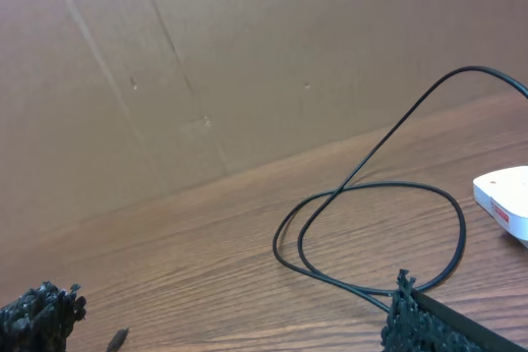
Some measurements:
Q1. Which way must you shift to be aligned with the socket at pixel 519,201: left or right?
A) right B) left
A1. A)

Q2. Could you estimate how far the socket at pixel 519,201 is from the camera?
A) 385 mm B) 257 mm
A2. B)

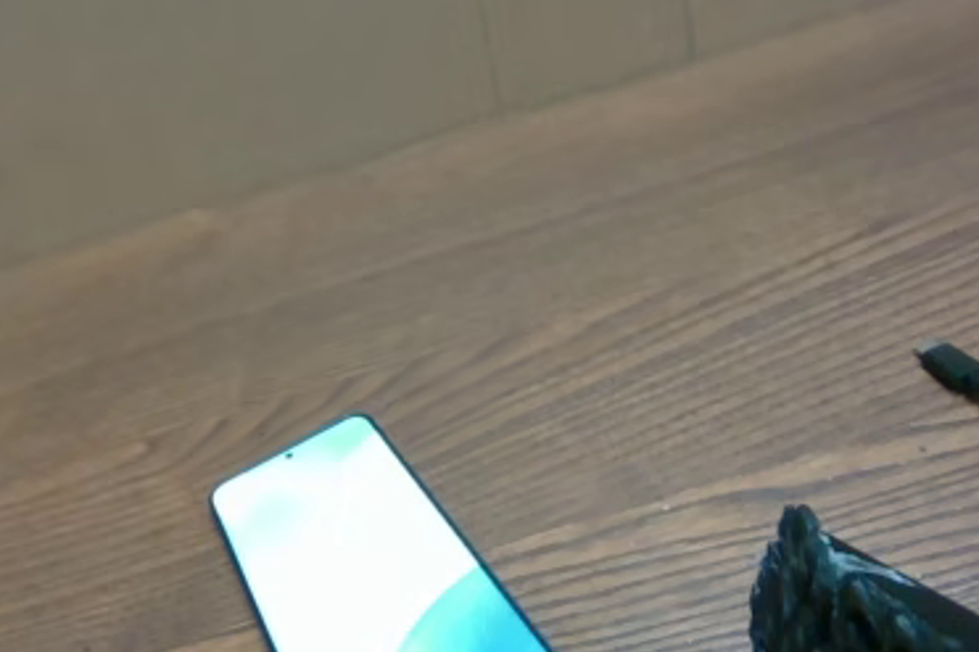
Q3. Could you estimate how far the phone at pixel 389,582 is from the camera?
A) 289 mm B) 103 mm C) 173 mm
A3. A)

